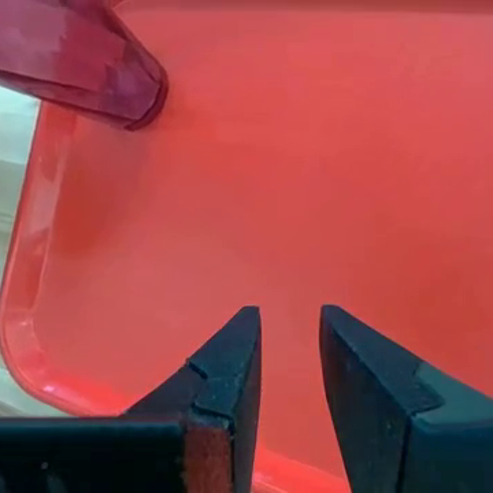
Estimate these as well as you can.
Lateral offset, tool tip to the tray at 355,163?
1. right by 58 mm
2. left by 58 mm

1

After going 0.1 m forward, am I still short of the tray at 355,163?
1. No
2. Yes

2

